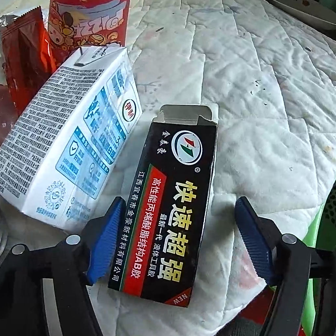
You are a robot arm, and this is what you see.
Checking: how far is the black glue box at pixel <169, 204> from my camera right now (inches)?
about 4.0in
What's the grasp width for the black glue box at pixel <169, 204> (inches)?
about 1.7in
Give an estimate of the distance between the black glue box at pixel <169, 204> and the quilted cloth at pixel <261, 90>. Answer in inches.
about 5.2in
